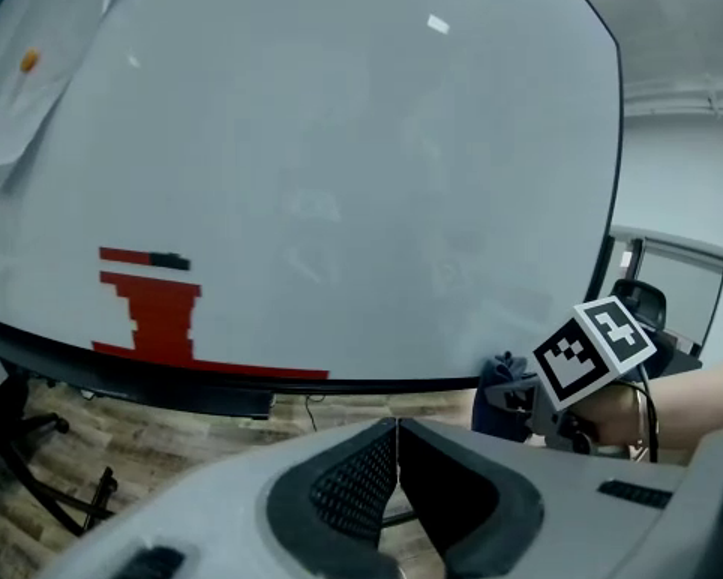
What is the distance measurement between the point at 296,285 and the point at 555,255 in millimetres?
364

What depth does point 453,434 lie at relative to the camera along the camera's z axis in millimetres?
78

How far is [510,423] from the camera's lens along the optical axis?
0.646 ft

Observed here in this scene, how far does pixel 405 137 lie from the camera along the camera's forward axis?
18.1 centimetres

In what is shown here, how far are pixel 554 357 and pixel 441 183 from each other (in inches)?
7.29

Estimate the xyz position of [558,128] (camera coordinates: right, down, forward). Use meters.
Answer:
(0.265, -0.240, 0.213)

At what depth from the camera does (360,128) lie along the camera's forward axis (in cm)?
17.1

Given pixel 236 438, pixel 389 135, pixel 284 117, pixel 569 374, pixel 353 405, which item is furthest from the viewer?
pixel 353 405

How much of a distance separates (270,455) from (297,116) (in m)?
0.215

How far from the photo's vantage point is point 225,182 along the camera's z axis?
6.26 inches

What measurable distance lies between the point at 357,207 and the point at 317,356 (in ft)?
0.479

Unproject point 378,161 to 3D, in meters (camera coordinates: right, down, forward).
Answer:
(0.012, -0.110, 0.182)

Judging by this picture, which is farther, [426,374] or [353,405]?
[353,405]

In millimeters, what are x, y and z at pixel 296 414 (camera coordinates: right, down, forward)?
(-380, 686, 1143)

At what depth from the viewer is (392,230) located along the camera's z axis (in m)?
0.202

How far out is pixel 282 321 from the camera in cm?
20.3

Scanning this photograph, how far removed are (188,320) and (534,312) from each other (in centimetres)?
44.6

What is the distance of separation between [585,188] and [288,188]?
441 millimetres

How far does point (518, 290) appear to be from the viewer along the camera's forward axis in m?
0.269

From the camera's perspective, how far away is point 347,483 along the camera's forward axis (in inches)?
2.46

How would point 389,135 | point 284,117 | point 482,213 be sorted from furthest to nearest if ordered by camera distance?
point 482,213
point 389,135
point 284,117

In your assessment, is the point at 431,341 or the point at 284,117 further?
the point at 431,341

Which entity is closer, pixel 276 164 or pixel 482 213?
pixel 276 164
